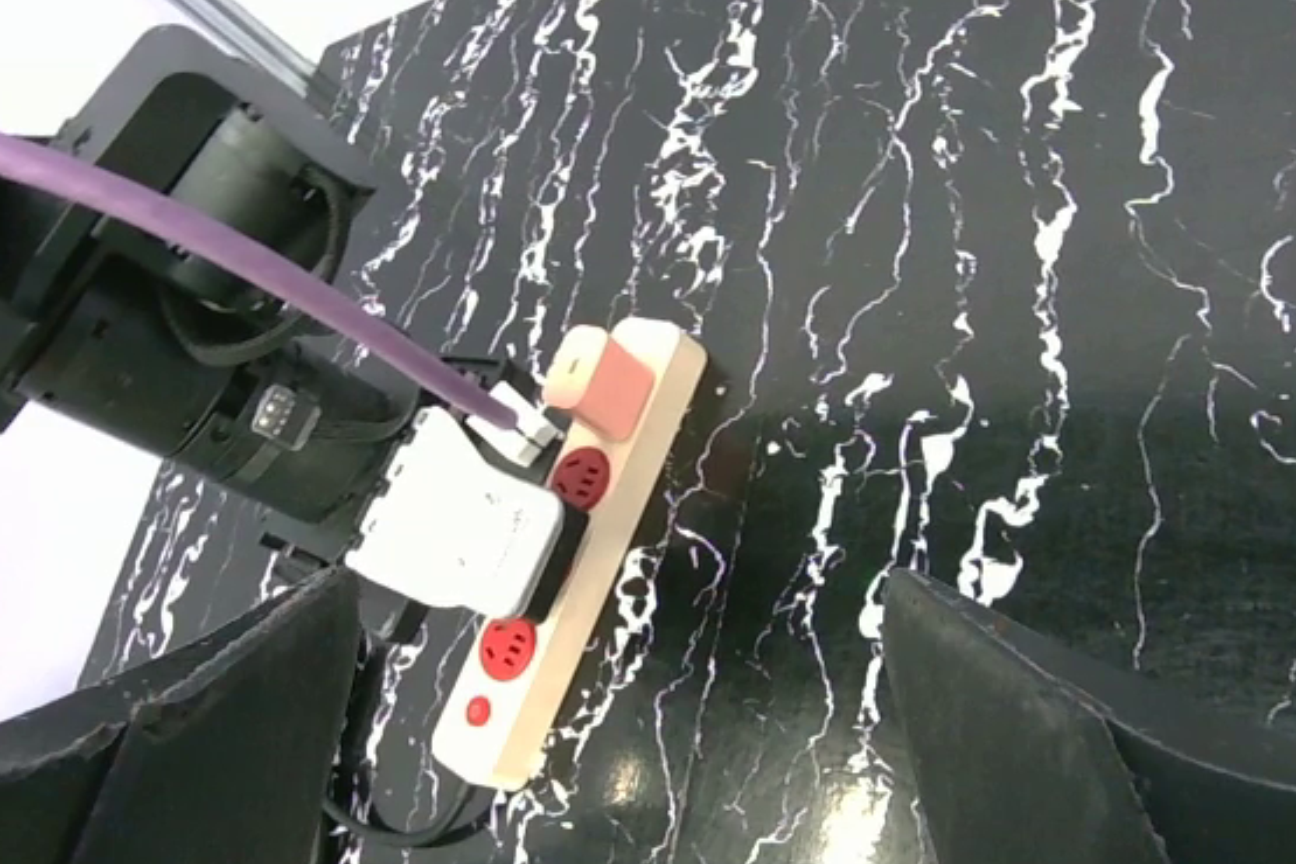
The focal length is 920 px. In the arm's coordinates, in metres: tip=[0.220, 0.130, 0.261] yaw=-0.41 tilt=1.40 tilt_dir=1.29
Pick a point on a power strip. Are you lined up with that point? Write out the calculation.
Power strip: pixel (491, 732)
Spot straight below the gripper: (1015, 789)
Offset right in the picture ≈ -0.227 m
Offset up in the picture ≈ 0.044 m
Picture right, in the arm's axes = (cos(yaw), sin(yaw)) = (cos(-0.41), sin(-0.41)) = (0.917, -0.399)
Picture up, in the arm's axes = (-sin(yaw), cos(yaw)) = (0.399, 0.917)
Move = offset right × picture right + offset up × picture up = -0.227 × (0.917, -0.399) + 0.044 × (0.399, 0.917) = (-0.191, 0.131) m
Goal = tip + move = (0.220, 0.130) + (-0.191, 0.131) = (0.029, 0.261) m
Length of the move = √((-0.191)² + 0.131²) = 0.232 m
Lined up (within 0.02 m)? 0.232 ≥ 0.02, so no
